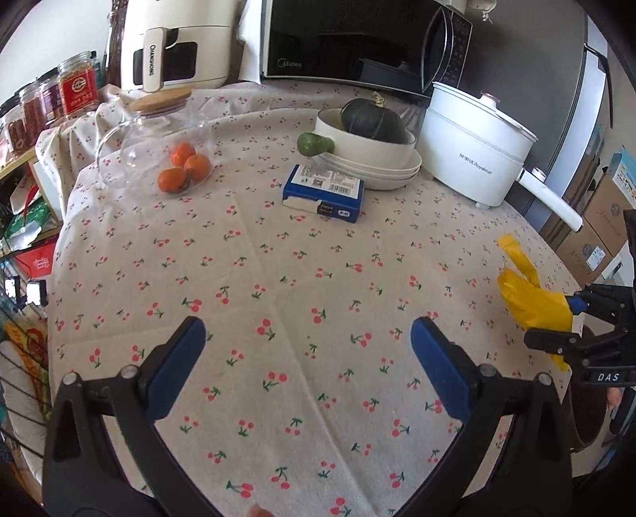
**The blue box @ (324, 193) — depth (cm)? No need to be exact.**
26 centimeters

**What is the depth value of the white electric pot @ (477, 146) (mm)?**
282 millimeters

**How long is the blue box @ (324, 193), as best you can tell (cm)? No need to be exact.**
9 centimeters

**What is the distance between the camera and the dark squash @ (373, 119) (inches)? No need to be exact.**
11 inches

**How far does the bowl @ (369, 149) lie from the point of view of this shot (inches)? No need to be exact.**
10 inches

